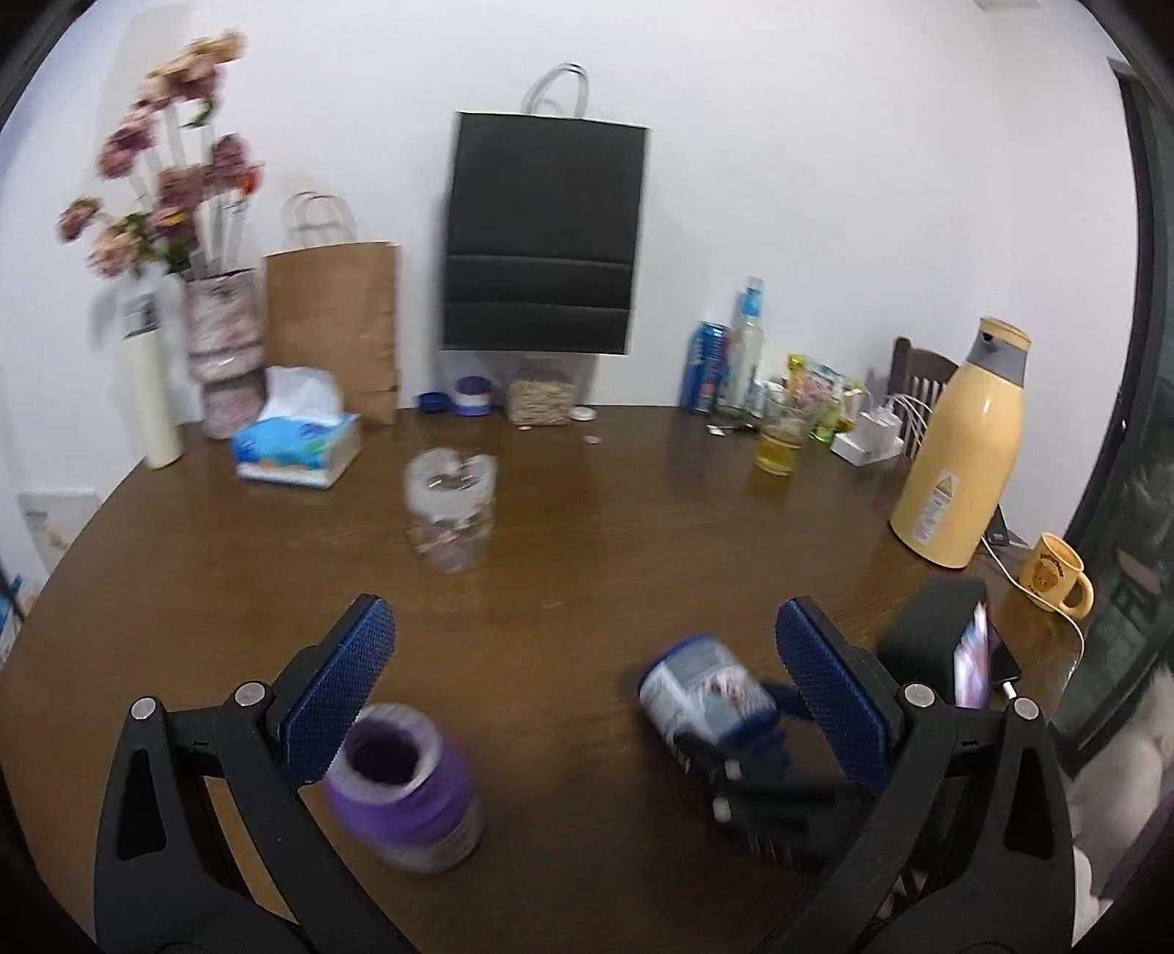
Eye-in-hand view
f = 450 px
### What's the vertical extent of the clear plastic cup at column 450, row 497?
Around 8.8 cm.

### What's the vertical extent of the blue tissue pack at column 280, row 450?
Around 5.8 cm.

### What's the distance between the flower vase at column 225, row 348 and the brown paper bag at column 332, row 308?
Around 16.7 cm.

